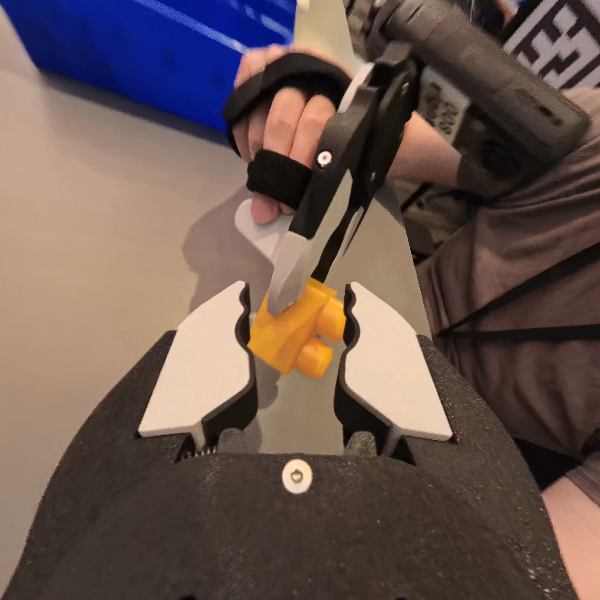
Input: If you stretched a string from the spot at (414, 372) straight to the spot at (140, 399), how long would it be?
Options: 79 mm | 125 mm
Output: 79 mm
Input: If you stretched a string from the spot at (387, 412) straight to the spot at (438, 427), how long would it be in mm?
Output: 12 mm
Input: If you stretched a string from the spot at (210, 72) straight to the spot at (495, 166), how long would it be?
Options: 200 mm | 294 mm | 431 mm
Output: 294 mm
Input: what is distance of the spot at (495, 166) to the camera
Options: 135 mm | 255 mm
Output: 135 mm
